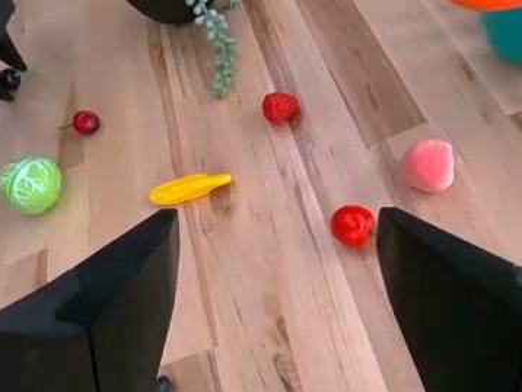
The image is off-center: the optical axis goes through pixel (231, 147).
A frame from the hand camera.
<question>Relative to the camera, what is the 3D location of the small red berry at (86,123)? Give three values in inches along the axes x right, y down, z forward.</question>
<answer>(-5.4, -0.8, 16.7)</answer>
